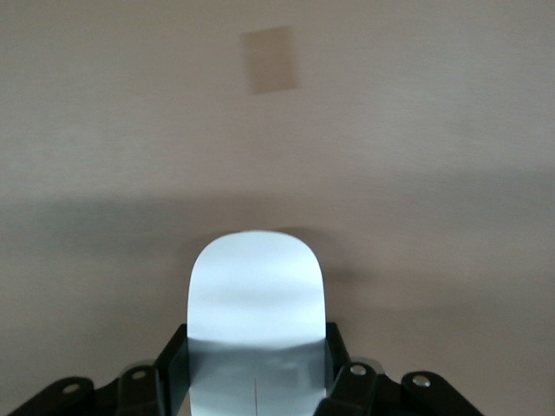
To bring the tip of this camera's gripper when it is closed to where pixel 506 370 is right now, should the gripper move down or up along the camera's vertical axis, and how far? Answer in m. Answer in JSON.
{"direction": "down", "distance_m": 0.021}

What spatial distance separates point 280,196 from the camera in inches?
6.61

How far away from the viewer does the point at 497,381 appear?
0.176 meters

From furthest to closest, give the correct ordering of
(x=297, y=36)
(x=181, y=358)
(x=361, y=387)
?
1. (x=297, y=36)
2. (x=181, y=358)
3. (x=361, y=387)

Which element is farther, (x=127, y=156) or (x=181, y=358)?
(x=127, y=156)

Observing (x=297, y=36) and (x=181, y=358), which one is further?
(x=297, y=36)

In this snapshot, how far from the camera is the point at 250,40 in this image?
0.160 meters

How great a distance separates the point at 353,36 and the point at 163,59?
0.301 feet

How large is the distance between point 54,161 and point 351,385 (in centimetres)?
17.0

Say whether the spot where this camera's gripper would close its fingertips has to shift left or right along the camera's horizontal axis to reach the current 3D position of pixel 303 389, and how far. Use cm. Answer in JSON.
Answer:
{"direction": "right", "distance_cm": 2.0}

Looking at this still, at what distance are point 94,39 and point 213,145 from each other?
0.077 metres

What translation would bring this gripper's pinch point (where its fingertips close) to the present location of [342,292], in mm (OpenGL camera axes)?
(43, 21, -8)

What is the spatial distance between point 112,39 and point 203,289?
0.127 meters

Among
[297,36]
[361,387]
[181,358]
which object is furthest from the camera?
[297,36]

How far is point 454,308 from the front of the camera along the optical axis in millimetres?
172

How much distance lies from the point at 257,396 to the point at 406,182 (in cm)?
12.0

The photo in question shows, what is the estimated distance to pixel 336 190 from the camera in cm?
16.7

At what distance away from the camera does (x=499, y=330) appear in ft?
0.568

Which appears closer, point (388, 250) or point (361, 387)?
point (361, 387)

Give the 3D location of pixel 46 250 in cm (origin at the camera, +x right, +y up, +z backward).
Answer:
(-12.2, -2.0, -17.3)

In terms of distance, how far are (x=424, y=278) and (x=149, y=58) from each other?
0.574ft

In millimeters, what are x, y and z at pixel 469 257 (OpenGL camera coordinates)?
(96, -23, -169)

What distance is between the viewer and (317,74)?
16.1cm

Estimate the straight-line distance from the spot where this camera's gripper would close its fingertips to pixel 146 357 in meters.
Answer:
0.065

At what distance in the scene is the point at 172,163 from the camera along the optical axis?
0.548 ft

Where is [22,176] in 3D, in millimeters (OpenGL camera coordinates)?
(-131, 18, -169)

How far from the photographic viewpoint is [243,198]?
16.8cm
